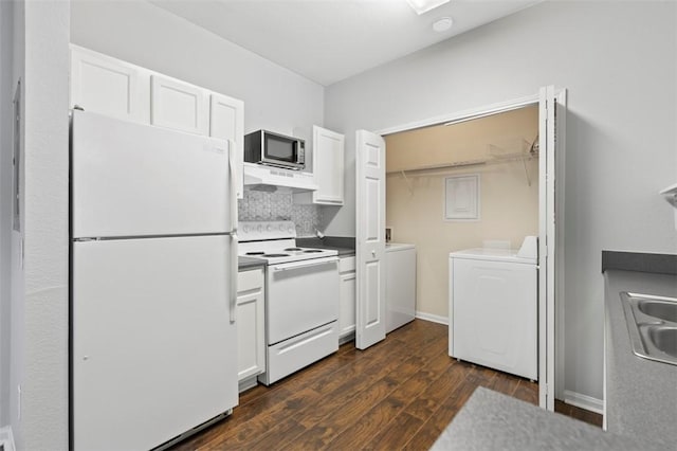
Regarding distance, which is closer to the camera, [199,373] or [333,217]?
[199,373]

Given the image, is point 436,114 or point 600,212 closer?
point 600,212

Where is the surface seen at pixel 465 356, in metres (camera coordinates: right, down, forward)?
(1.03, 1.06, 2.65)

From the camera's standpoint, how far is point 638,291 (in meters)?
1.42

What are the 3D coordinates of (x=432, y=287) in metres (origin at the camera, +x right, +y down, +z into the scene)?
(1.08, 0.71, 3.77)

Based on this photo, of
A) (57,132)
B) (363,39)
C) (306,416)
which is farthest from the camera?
(363,39)

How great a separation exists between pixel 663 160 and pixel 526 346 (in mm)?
1424

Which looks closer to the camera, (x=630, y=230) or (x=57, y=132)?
(x=57, y=132)

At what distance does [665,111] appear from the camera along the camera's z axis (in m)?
1.84

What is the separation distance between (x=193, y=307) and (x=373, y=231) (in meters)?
1.78

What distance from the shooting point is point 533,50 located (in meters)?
2.30

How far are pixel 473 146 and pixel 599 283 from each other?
73.7 inches

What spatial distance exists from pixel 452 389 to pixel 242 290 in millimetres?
1580

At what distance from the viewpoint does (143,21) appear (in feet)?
7.48

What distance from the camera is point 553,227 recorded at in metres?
1.89

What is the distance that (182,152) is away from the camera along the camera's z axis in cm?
170

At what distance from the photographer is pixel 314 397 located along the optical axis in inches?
84.1

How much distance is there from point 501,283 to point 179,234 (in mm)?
2214

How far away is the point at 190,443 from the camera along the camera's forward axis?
1.71 meters

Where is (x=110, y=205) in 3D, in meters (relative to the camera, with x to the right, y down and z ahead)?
(-1.01, -0.09, 1.45)

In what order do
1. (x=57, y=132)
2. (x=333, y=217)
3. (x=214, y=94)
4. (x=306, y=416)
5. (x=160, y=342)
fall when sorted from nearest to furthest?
(x=57, y=132) < (x=160, y=342) < (x=306, y=416) < (x=214, y=94) < (x=333, y=217)

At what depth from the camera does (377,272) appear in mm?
3121

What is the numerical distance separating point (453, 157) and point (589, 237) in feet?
5.82
